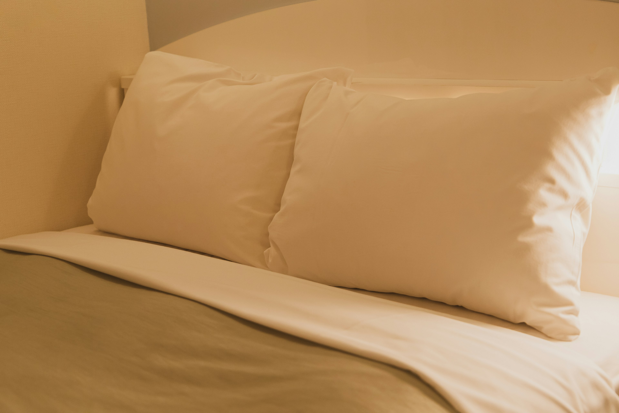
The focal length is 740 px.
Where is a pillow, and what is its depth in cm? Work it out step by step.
Position in the image: (201, 155)
Edges: (108, 231), (342, 68)
Apparent size = √((342 − 108)² + (231 − 68)²) = 285 px
Real size ≈ 70.0 cm
Depth = focal length × real size ÷ apparent size = 740 × 70.0 ÷ 285 = 181.8 cm
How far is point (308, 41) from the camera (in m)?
2.03
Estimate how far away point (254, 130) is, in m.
1.75
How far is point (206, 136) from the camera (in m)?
1.79
